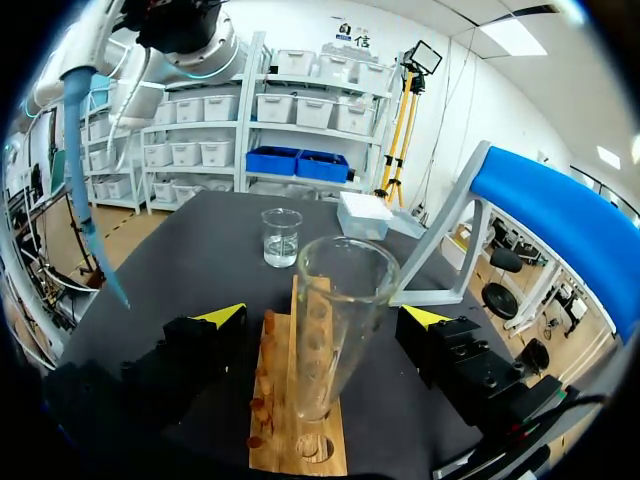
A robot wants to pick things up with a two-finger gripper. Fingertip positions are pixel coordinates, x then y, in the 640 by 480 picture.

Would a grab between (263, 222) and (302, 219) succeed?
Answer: No

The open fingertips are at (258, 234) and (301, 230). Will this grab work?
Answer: Yes

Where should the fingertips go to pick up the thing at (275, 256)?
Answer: [[255, 231], [306, 234]]

